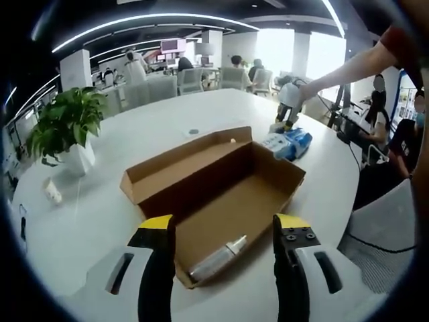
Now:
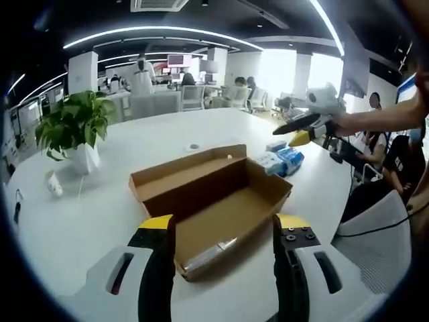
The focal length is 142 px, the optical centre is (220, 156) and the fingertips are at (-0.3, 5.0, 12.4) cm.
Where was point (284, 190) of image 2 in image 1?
[297, 178]
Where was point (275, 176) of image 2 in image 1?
[284, 161]
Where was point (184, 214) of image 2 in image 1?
[185, 211]
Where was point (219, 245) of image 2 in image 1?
[227, 246]
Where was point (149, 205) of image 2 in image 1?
[146, 206]
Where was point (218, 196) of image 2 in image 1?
[223, 186]
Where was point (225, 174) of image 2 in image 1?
[230, 161]
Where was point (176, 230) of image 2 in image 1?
[176, 232]
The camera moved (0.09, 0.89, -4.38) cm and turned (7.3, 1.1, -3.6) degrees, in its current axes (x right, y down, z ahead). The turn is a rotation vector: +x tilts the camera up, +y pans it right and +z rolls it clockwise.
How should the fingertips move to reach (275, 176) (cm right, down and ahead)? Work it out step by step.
Same point in image 1: (284, 161)
Lens distortion: small
Without the rotation = (284, 161) rotated by (-7.3, -1.1, 3.6) degrees = (281, 183)
Parallax in y = 183 - 176 = 7 px, too small to triangulate
Depth ≈ 33.1 cm
Right of the camera ≈ 13.5 cm
Down from the camera ≈ 5.0 cm
Offset = (right, down, depth) - fingertips = (13.5, 5.0, 33.1) - (-0.3, 5.0, 12.4) = (13.8, 0.0, 20.7) cm
Is that point where the fingertips would close? no
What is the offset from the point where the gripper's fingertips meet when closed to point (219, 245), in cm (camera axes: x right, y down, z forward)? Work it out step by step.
Same point in image 1: (227, 246)
Lens distortion: large, but it mostly cancels out here
Without the rotation = (227, 246) rotated by (-7.3, -1.1, 3.6) degrees = (218, 274)
Parallax in y = 274 - 245 = 29 px
Pixels from centre = 274 - 156 = 118 px
Depth = (focal length · move down - pixels from centre · move ahead) / parallax = (142 · 0.89 - 118 · (-4.38)) / 29 = (126.38 - (-516.84)) / 29 = 643.22 / 29 = 22.2 cm
Right of the camera ≈ -0.2 cm
Down from the camera ≈ 16.2 cm
Offset = (right, down, depth) - fingertips = (-0.2, 16.2, 22.2) - (-0.3, 5.0, 12.4) = (0.1, 11.2, 9.8) cm
Is that point where the fingertips would close? no
